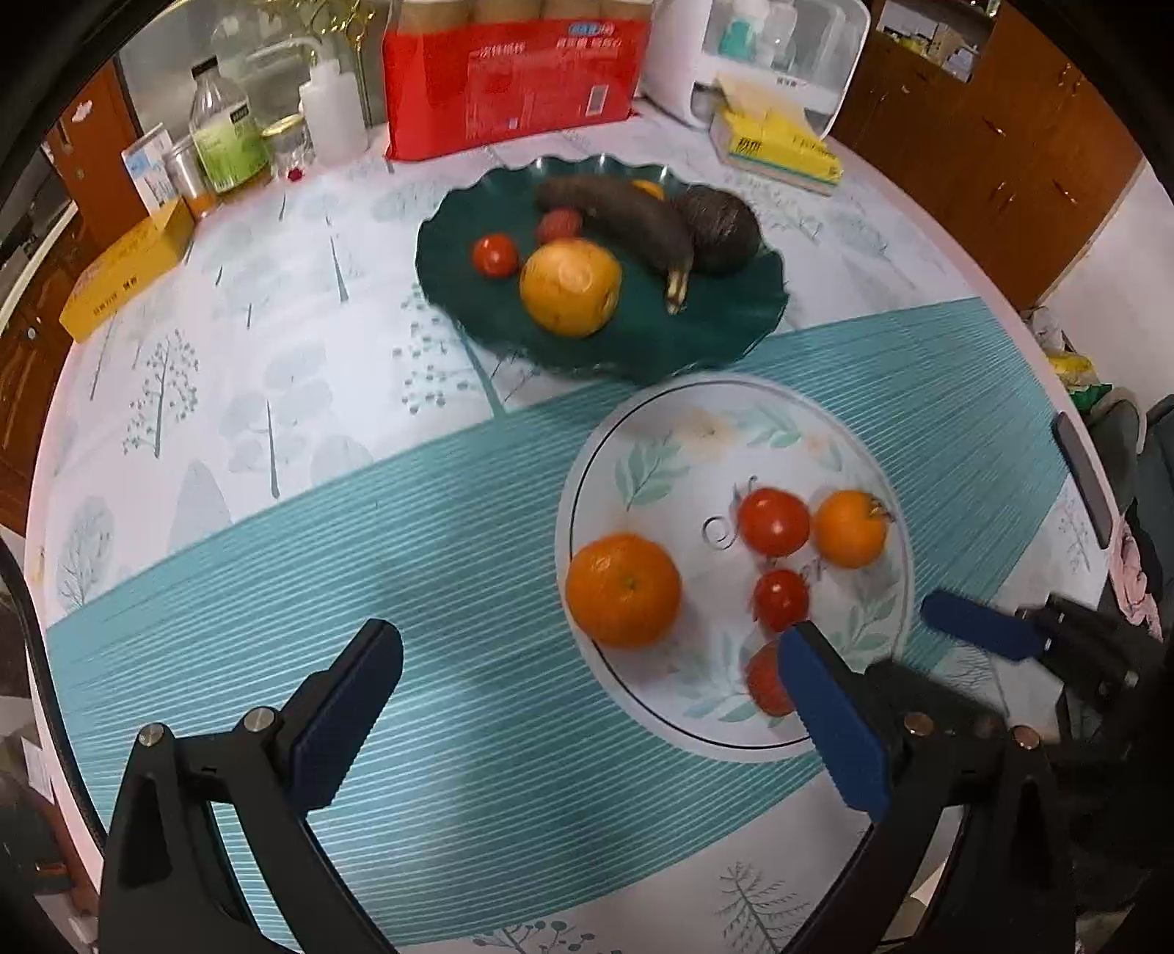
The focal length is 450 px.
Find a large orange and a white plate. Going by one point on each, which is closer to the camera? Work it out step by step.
Large orange: at (621, 581), depth: about 16.1 cm
White plate: at (662, 472), depth: about 21.9 cm
Comparison: 16.1 < 21.9
Answer: large orange
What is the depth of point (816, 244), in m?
0.322
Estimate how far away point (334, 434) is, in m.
0.211
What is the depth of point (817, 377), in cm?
25.5
